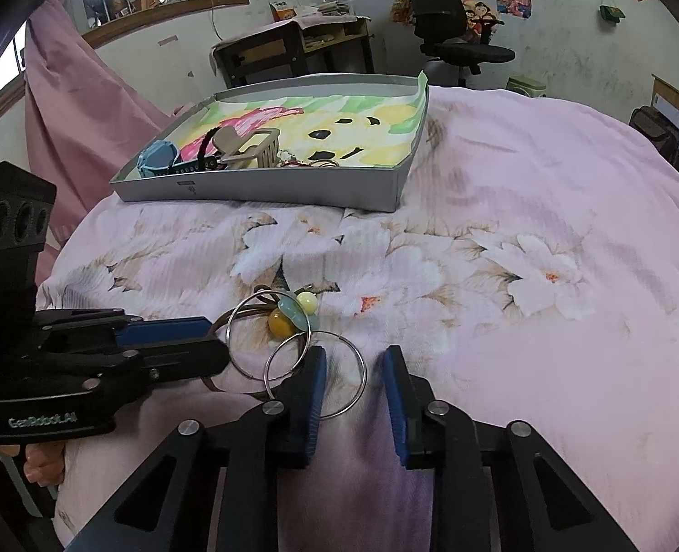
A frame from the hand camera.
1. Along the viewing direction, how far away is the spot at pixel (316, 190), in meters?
around 0.184 m
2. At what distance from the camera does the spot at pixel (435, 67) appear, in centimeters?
around 146.0 cm
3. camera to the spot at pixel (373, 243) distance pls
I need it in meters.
around 0.151 m
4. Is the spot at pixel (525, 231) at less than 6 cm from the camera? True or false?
false
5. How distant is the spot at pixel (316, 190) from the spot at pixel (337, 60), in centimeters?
around 212.9 cm
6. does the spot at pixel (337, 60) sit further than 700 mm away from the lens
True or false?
true
